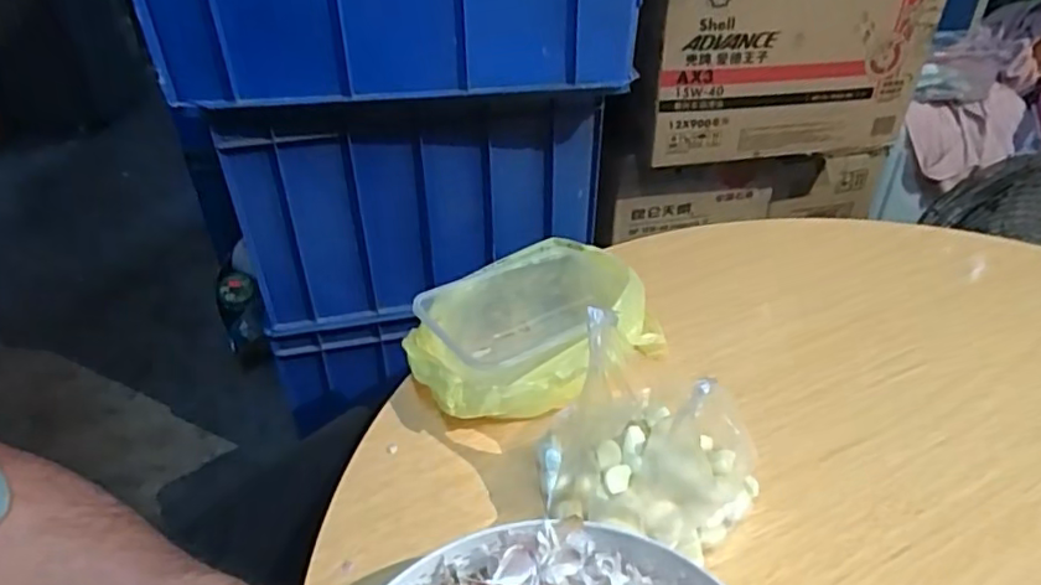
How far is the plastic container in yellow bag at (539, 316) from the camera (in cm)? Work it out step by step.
Endpoints: (415, 380), (643, 281)
True span: about 21.6 cm
Apparent span = sqrt((643 - 415)^2 + (380 - 281)^2) = 249 px
Focal length: about 690 px
Distance from the camera = focal length * true span / apparent span = 690 * 21.6 / 249 = 59.9 cm
